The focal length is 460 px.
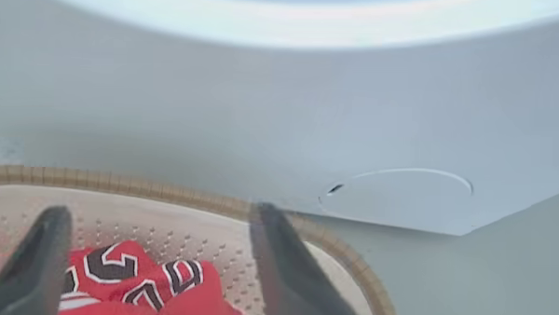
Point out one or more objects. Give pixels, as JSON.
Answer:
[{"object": "basket", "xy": [136, 188]}]

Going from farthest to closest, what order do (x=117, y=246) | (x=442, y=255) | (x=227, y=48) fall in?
(x=442, y=255), (x=117, y=246), (x=227, y=48)

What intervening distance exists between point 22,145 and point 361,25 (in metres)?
0.258

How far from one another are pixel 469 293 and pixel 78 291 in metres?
0.389

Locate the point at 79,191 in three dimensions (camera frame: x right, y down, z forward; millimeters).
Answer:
(-122, 21, 266)

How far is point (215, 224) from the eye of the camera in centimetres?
29.2

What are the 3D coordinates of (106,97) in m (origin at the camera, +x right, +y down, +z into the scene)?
(-0.109, -0.039, 0.280)

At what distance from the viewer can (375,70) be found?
264 mm

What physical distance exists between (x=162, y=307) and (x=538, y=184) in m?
0.289

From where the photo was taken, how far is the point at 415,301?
471mm

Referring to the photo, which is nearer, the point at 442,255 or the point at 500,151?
the point at 500,151

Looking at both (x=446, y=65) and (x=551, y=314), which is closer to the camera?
(x=446, y=65)

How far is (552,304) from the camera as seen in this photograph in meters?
0.522

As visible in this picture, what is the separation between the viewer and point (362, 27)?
9.78 inches

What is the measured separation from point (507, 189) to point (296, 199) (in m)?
0.157

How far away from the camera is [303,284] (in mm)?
83

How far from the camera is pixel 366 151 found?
0.340m

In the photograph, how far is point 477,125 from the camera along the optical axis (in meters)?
0.312
